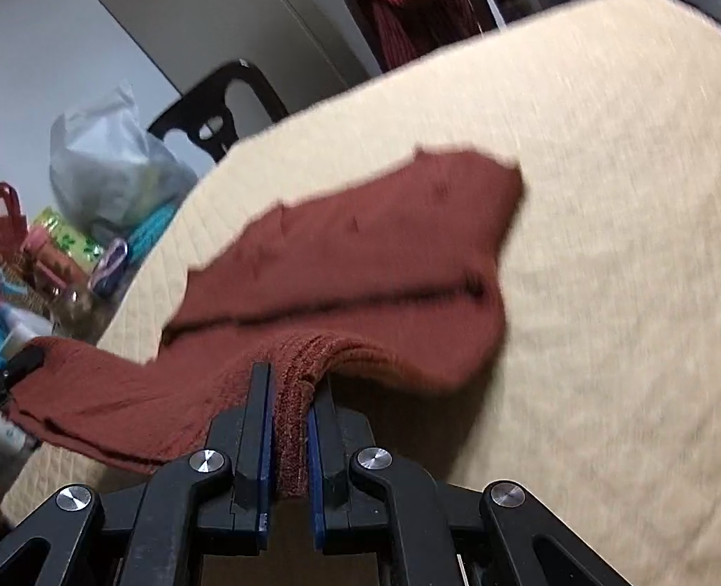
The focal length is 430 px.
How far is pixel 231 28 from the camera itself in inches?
43.20

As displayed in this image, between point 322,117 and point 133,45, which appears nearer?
point 322,117

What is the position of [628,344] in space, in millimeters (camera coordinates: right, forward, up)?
(135, 184, -27)

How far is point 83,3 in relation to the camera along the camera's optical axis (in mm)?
974

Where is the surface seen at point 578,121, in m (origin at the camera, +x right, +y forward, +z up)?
(0.194, 0.315, 0.140)

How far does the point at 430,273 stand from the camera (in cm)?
26.5

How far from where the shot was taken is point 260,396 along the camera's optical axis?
0.102 metres

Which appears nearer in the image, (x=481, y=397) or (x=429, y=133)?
(x=481, y=397)

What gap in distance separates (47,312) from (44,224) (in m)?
0.324

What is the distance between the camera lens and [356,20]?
1064 mm

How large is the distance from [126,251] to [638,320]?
846 millimetres

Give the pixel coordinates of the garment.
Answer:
(357, 246)

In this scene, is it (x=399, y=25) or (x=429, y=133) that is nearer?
(x=429, y=133)

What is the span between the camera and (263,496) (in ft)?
0.246

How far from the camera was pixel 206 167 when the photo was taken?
3.686ft

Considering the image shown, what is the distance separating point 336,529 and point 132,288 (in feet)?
2.199

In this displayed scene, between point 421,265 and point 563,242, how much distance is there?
0.310 feet

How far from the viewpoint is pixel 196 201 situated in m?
0.757
